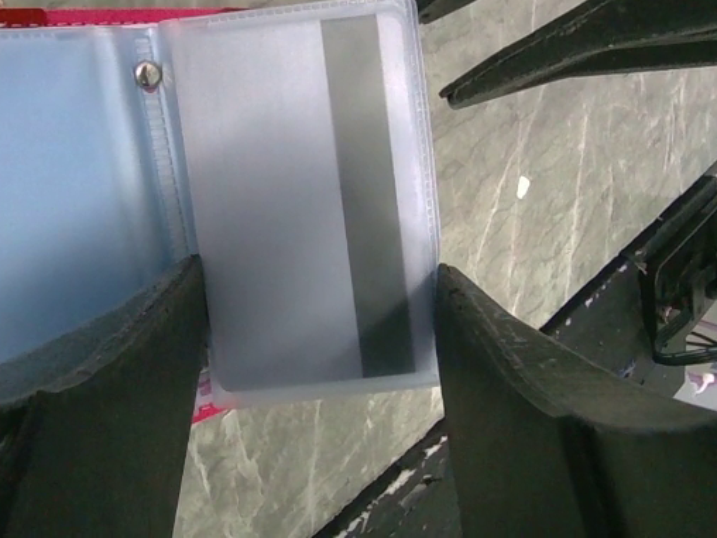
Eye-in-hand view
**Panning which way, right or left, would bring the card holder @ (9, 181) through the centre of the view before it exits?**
left

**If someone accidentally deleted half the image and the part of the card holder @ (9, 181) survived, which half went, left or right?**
right

